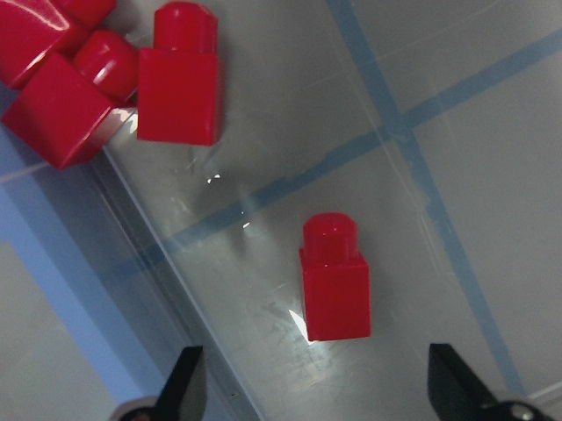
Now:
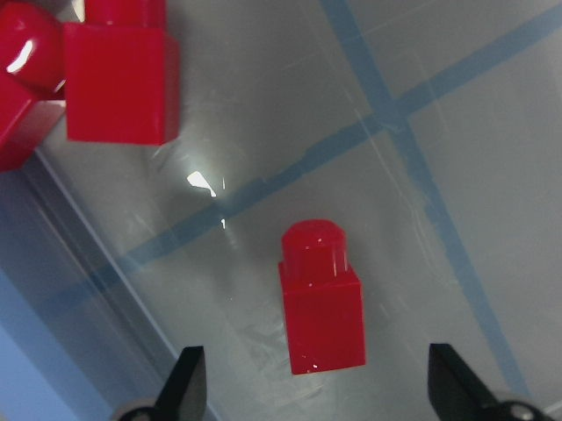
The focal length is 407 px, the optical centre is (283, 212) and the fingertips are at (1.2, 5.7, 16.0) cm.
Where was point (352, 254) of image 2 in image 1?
[362, 244]
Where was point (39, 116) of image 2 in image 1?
[110, 120]
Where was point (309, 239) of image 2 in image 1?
[326, 227]
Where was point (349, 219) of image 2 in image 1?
[360, 214]
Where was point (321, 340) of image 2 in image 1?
[333, 312]
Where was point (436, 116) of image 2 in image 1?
[439, 128]
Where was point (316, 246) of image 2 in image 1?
[332, 234]
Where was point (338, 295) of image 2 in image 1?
[349, 275]
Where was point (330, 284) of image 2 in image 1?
[343, 265]
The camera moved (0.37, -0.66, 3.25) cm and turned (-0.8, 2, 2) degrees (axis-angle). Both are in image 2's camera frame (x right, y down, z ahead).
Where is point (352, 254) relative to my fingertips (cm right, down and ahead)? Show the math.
In image 1: (362, 244)
Lens distortion: small
Without the rotation = (362, 244) rotated by (0.8, -2, -2) degrees = (348, 236)
Shift in y = 236 − 254 = -18 px
Pixels from centre = 236 − 212 = 24 px
Depth = (focal length × move down − pixels from centre × move ahead) ÷ shift = (407 × (-0.66) − 24 × 3.25) ÷ (-18) = (-268.62 − 78) ÷ (-18) = -346.62 ÷ (-18) = 19.3 cm
Right of the camera = (x − centre x) × depth ÷ focal length = (352 − 283) × 19.3 ÷ 407 = 3.3 cm
Down from the camera = (y − centre y) × depth ÷ focal length = (254 − 212) × 19.3 ÷ 407 = 2.0 cm
From the fingertips = (right, down, depth) − fingertips = (3.3, 2.0, 19.3) − (1.2, 5.7, 16.0) = (2.1, -3.7, 3.3) cm
Would closing now pinch that exact spot? no
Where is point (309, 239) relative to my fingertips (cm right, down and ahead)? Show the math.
In image 1: (326, 227)
Lens distortion: small
Without the rotation = (326, 227) rotated by (0.8, -2, -2) degrees = (312, 220)
Shift in y = 220 − 239 = -19 px
Pixels from centre = 220 − 212 = 8 px
Depth = (focal length × move down − pixels from centre × move ahead) ÷ shift = (407 × (-0.66) − 8 × 3.25) ÷ (-19) = (-268.62 − 26) ÷ (-19) = -294.62 ÷ (-19) = 15.5 cm
Right of the camera = (x − centre x) × depth ÷ focal length = (309 − 283) × 15.5 ÷ 407 = 1.0 cm
Down from the camera = (y − centre y) × depth ÷ focal length = (239 − 212) × 15.5 ÷ 407 = 1.0 cm
From the fingertips = (right, down, depth) − fingertips = (1.0, 1.0, 15.5) − (1.2, 5.7, 16.0) = (-0.2, -4.7, -0.5) cm
Would closing now pinch that exact spot? no
